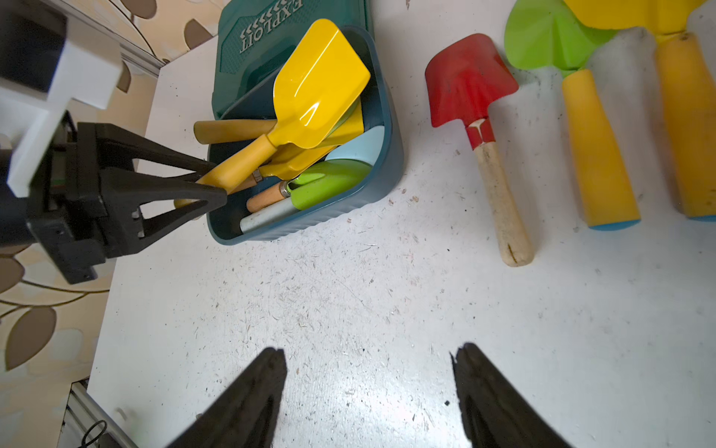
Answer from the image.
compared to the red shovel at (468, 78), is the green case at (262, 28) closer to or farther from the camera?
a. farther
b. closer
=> a.
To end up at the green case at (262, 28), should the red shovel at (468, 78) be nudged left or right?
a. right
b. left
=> b.
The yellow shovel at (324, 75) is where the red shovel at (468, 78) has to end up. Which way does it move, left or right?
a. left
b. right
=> a.
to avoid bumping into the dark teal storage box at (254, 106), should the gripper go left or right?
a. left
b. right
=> b.
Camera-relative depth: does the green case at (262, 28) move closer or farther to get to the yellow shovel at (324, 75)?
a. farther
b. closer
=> b.
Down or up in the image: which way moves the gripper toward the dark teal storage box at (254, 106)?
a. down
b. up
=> b.
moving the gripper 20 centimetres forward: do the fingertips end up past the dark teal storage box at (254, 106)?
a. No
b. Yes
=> a.
